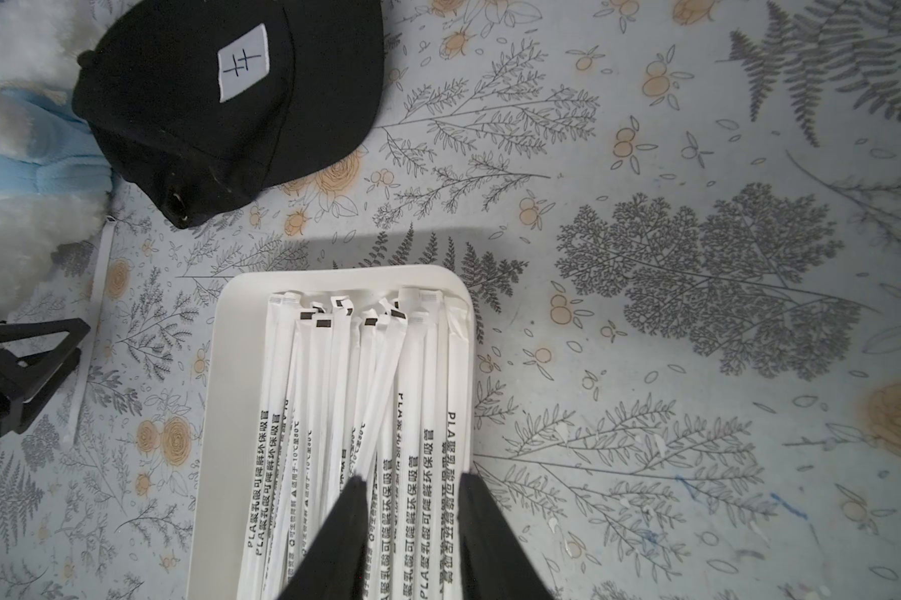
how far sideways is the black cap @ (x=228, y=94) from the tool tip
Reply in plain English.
Looks like 5.8 in left.
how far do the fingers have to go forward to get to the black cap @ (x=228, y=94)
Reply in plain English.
9.6 in from the fingertips.
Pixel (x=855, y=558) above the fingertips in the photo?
No.
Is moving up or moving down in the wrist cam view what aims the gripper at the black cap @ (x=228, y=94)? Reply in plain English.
Up, in the image.
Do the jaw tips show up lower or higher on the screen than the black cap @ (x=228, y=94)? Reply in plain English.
In the picture, the jaw tips appear lower than the black cap @ (x=228, y=94).
